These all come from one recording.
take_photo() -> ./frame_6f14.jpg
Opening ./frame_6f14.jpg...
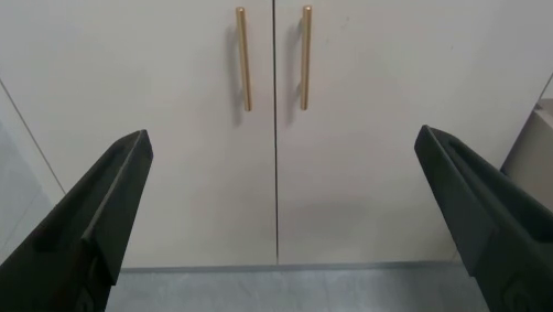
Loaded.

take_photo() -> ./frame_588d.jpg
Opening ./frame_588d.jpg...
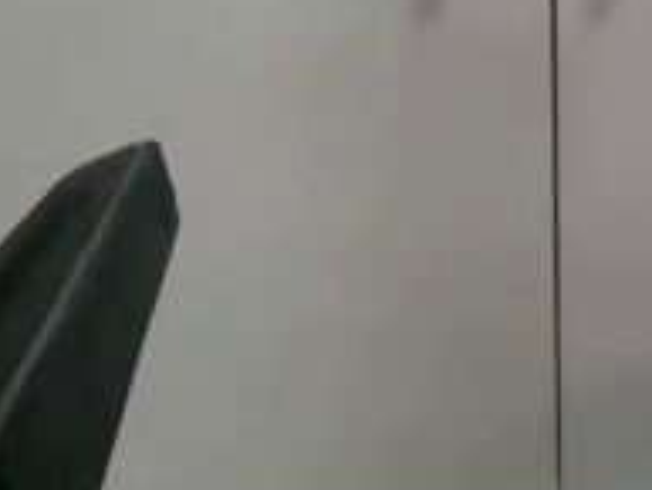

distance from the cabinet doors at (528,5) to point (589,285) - 17.4 cm.
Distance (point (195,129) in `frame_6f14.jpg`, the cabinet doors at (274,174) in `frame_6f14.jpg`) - 15.0 cm.
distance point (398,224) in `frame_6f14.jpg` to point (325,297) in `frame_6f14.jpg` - 26.0 cm.
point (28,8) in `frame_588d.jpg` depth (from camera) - 49.8 cm.
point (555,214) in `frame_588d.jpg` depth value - 54.6 cm.
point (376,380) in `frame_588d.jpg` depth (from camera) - 64.2 cm.
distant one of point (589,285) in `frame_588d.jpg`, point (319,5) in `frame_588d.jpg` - Point (589,285) in `frame_588d.jpg`.
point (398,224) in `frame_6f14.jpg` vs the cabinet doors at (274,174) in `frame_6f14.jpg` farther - Point (398,224) in `frame_6f14.jpg`.
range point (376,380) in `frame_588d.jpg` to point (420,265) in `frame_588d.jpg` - 9.5 cm.
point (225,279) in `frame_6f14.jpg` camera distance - 84.5 cm.
